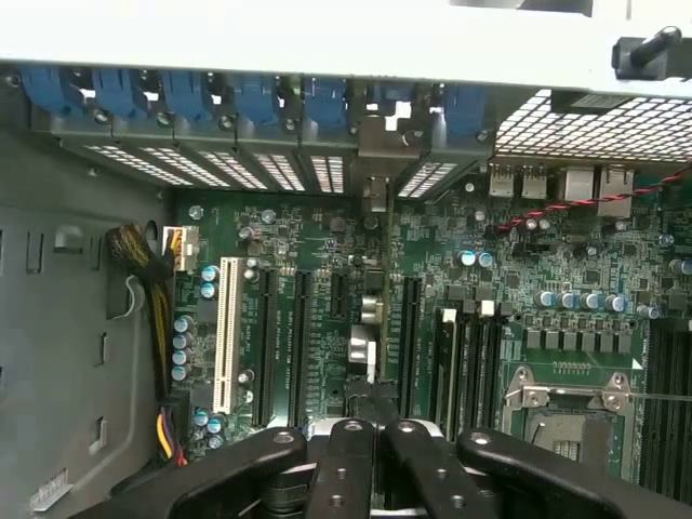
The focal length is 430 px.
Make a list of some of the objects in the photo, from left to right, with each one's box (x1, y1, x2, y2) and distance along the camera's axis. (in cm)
1. blue plastic clip: [21, 65, 84, 118], 12.2 cm
2. blue plastic clip: [92, 68, 148, 120], 12.4 cm
3. black yellow cable bundle: [106, 224, 176, 400], 17.7 cm
4. blue plastic clip: [161, 71, 213, 122], 12.3 cm
5. green computer motherboard: [175, 176, 692, 490], 24.0 cm
6. blue plastic clip: [234, 75, 279, 125], 12.3 cm
7. blue plastic clip: [305, 79, 346, 128], 12.4 cm
8. blue plastic clip: [444, 85, 487, 137], 12.2 cm
9. red black twisted wire: [496, 163, 692, 231], 22.4 cm

